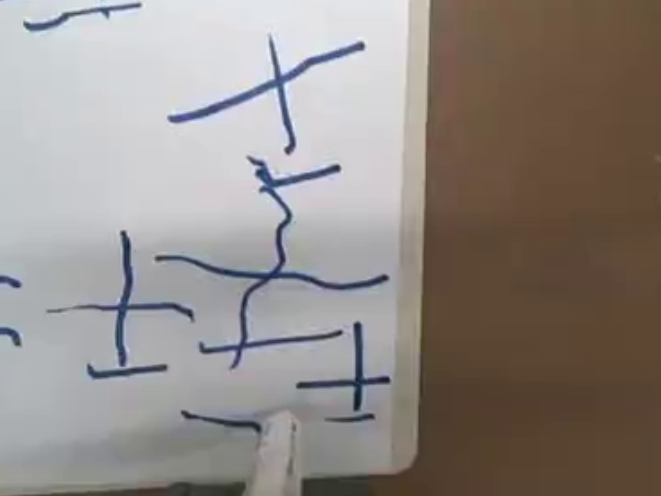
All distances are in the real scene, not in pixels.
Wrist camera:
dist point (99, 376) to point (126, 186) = 2.8 in.
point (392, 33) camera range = 9.5 in.
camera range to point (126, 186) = 9.4 in.
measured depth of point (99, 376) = 9.8 in.
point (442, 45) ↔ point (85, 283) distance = 5.9 in.
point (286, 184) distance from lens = 9.7 in.
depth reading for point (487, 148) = 10.0 in.
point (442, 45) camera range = 9.7 in.
